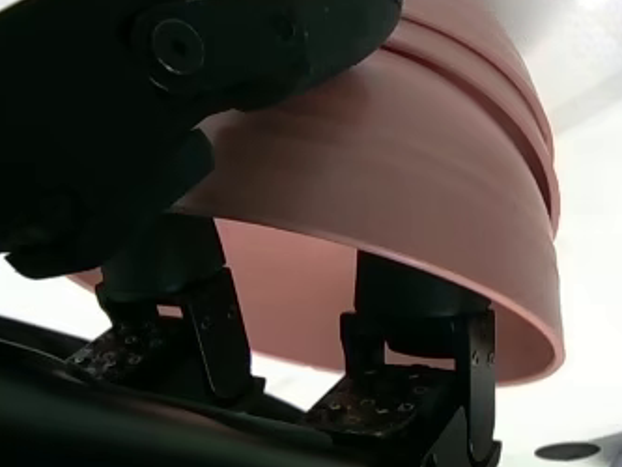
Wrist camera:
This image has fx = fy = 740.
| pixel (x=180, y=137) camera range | 9.1 cm |
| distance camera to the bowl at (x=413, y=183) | 12.2 cm |
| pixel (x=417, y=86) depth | 13.6 cm |
